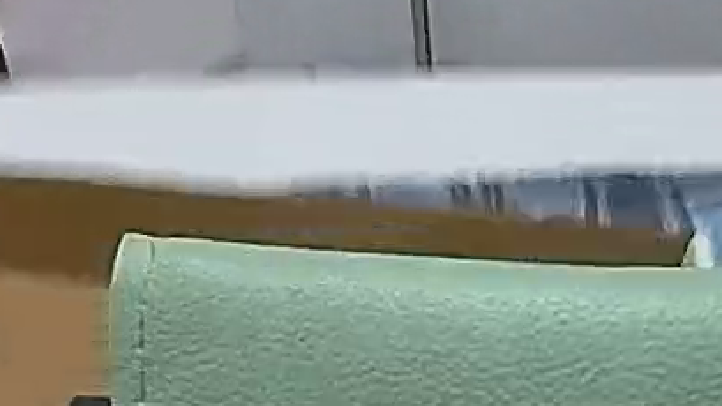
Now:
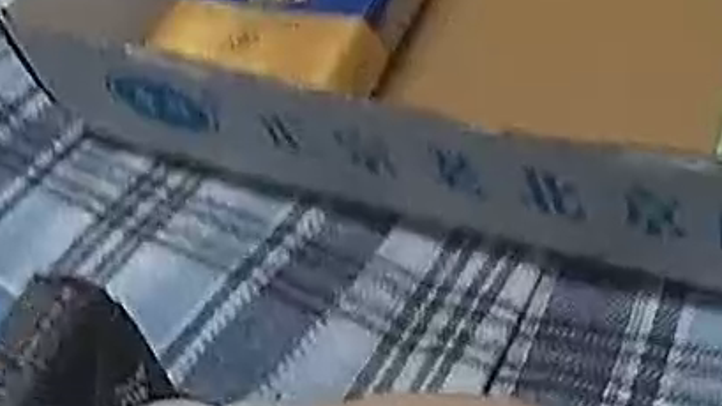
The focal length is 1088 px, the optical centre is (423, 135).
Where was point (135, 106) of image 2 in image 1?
out of view
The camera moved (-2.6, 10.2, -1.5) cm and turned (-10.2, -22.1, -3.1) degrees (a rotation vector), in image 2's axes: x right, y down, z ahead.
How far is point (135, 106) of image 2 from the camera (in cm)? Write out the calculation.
Same point in image 1: out of view, so can't triangulate
Estimated depth ≈ 23.9 cm
